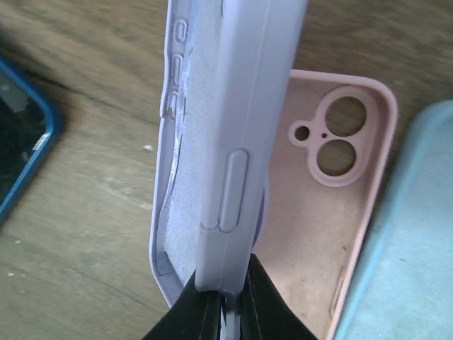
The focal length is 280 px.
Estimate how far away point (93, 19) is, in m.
0.120
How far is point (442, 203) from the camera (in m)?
0.116
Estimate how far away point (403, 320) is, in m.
0.135
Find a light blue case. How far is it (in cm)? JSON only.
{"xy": [400, 294], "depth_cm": 13.1}
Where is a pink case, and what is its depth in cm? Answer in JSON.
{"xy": [307, 249], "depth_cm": 13.5}
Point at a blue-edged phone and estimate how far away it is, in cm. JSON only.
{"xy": [30, 116], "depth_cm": 12.8}
